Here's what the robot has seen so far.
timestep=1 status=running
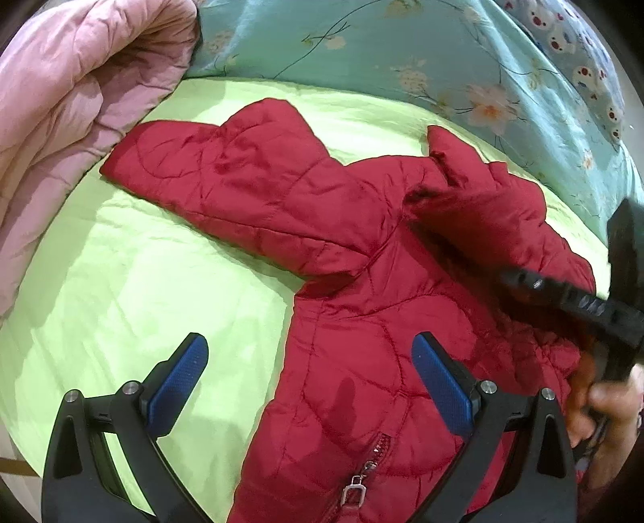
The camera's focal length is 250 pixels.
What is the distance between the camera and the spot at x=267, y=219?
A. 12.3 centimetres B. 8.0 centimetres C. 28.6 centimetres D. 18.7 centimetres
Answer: D
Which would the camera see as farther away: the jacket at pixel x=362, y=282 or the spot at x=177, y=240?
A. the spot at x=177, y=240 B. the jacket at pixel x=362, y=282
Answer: A
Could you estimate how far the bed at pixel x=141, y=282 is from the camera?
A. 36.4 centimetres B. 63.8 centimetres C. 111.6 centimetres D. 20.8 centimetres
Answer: D
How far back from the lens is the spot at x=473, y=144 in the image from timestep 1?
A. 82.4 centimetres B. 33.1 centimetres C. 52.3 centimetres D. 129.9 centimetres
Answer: B
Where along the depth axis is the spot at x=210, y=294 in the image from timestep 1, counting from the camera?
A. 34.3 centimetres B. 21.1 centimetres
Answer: B
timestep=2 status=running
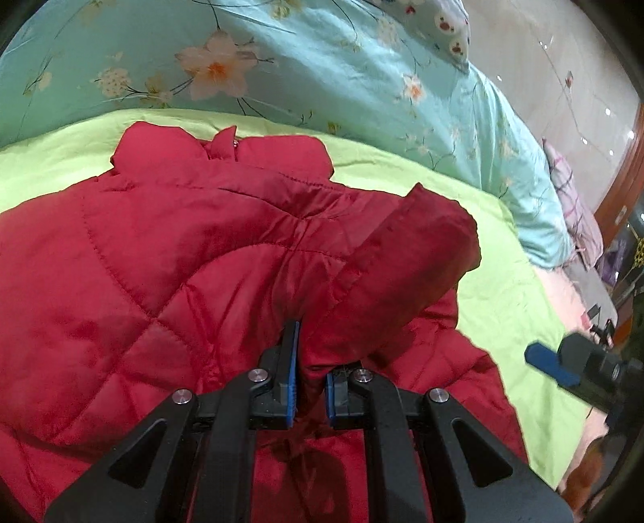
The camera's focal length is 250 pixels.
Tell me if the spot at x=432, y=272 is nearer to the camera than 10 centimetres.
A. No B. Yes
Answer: B
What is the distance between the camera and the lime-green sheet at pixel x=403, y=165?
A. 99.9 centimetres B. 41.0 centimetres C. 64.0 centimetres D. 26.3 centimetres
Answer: B
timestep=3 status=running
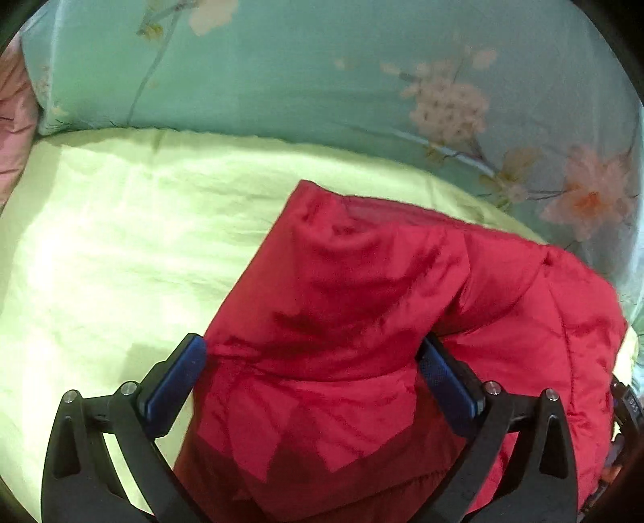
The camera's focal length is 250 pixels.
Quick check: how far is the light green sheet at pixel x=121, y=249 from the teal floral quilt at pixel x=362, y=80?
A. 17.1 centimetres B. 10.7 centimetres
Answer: A
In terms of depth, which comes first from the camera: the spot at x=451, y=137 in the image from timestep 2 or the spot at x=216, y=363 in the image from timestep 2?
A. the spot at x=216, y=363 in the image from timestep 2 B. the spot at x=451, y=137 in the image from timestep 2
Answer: A
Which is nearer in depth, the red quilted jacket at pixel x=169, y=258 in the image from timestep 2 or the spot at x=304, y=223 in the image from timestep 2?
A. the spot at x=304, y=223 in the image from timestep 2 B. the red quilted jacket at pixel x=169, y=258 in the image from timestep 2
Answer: B
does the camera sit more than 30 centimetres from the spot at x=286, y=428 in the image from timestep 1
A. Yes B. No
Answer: B
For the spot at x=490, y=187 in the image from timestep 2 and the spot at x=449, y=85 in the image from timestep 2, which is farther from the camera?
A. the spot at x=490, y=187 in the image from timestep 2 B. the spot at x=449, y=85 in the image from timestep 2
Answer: A
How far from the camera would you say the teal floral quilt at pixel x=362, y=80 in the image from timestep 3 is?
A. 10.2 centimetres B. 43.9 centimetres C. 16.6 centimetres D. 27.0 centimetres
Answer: A
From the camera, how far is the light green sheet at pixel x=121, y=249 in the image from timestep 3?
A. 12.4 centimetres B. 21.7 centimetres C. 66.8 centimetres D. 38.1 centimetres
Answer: A
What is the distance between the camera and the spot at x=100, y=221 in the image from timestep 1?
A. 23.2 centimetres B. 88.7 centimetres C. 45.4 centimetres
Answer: A
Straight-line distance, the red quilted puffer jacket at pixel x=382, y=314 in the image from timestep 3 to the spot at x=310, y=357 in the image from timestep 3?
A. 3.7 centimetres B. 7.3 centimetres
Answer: A
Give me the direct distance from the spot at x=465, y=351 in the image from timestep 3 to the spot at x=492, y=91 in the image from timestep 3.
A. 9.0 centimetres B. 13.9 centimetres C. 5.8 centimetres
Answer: B
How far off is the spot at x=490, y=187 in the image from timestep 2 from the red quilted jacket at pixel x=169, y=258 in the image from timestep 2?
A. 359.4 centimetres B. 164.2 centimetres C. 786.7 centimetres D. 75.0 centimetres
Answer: D
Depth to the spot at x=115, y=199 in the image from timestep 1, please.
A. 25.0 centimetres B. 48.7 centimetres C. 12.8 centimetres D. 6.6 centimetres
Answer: A
